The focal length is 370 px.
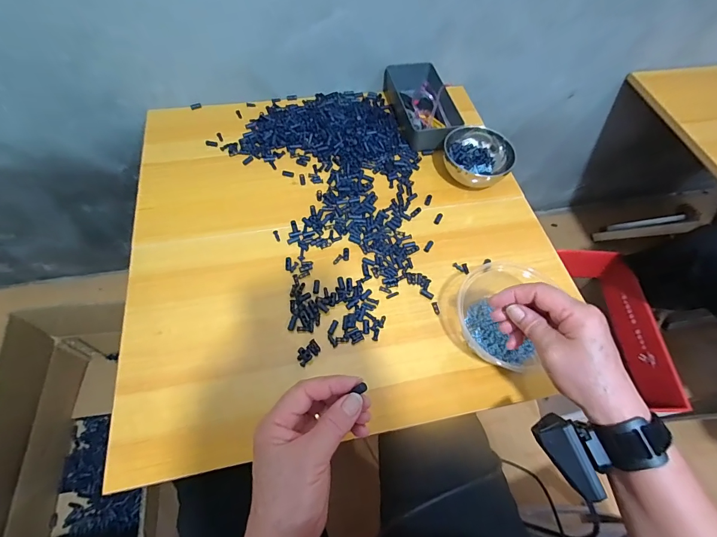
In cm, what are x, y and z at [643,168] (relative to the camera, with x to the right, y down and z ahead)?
(83.4, -29.4, 107.3)

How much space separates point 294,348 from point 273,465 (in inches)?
7.05

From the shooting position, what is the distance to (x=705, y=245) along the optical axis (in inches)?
26.05

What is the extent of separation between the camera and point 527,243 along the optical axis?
1.781 ft

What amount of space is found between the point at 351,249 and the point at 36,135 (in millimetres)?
586

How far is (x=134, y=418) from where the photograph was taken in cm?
39.1

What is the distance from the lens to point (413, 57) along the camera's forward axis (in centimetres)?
66.8

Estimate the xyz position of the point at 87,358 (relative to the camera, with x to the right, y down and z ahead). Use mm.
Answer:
(-645, 214, 871)

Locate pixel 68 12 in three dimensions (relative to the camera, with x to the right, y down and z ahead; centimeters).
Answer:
(-40.6, -35.9, 51.3)

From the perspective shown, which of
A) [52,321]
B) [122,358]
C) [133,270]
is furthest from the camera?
[52,321]

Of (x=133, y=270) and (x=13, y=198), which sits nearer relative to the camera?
(x=133, y=270)

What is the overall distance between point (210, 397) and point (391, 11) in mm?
649

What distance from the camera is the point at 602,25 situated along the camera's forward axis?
0.68 meters

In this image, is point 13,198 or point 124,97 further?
point 13,198

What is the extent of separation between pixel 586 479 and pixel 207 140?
2.186 ft

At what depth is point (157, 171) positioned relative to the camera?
1.881 ft

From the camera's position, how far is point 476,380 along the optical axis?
439 millimetres

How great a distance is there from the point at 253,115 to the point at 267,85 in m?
0.07

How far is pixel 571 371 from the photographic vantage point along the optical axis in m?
0.32

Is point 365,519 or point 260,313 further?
point 365,519

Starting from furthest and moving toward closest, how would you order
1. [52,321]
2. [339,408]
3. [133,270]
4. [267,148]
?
[52,321] > [267,148] > [133,270] > [339,408]

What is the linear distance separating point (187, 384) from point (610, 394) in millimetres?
419

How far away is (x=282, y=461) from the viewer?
0.27 metres
